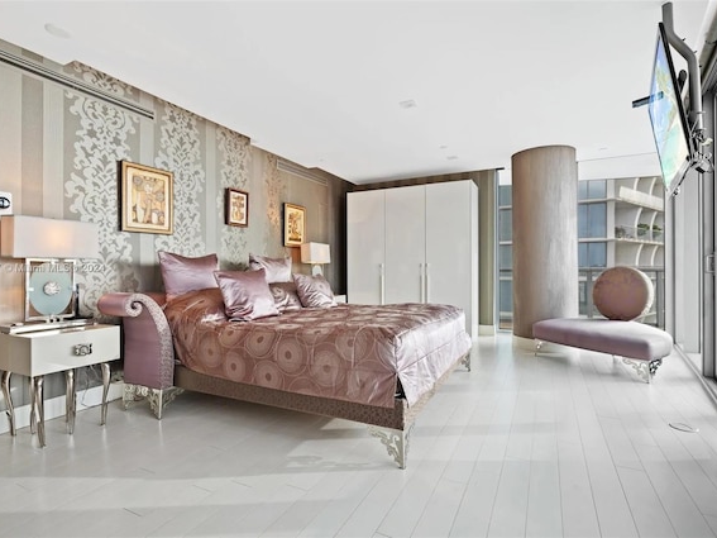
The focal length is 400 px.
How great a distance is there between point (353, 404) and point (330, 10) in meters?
2.24

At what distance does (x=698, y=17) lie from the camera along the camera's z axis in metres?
2.43

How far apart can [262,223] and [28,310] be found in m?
2.63

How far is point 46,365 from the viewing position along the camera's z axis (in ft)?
7.41

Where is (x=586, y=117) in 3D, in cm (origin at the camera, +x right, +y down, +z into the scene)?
(220, -147, 391)

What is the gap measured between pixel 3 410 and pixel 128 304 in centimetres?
102

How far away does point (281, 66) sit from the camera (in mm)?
2847

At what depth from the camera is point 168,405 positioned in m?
3.01

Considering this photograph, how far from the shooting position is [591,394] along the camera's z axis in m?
3.28

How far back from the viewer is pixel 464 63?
288cm

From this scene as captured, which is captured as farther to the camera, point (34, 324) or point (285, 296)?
point (285, 296)

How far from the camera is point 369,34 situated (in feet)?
8.22

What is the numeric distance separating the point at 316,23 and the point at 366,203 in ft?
13.0

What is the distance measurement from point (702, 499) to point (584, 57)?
2685mm

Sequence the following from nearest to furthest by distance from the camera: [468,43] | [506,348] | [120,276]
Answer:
[468,43]
[120,276]
[506,348]

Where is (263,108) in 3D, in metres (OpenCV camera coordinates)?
(-0.86, -1.45, 3.57)

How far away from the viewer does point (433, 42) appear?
2610 millimetres

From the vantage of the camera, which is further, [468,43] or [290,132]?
[290,132]

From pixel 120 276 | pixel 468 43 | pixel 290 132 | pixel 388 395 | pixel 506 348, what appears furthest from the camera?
pixel 506 348

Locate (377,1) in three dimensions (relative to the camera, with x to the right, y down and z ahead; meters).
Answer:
(0.10, -1.48, 2.20)

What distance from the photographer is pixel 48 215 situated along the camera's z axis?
274 cm

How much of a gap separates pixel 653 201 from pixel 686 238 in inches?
138
